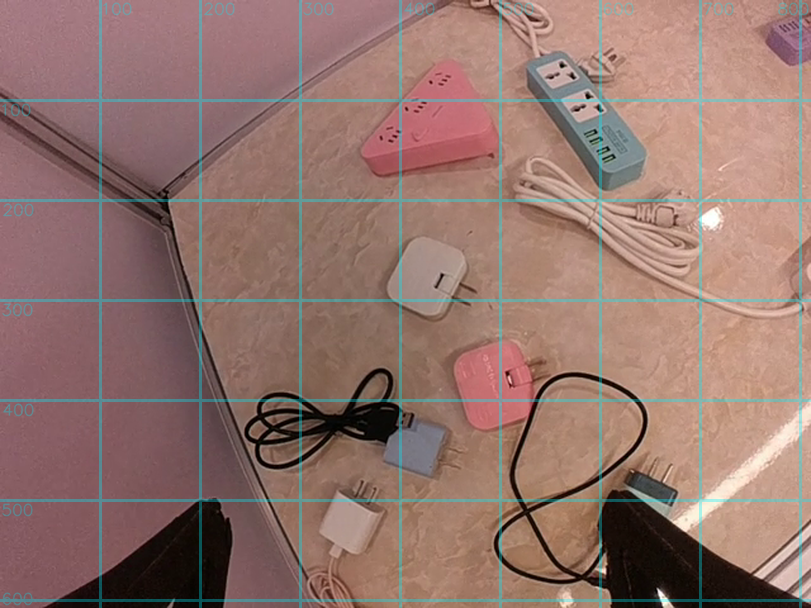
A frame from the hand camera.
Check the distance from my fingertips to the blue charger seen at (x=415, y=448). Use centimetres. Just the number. 24.9
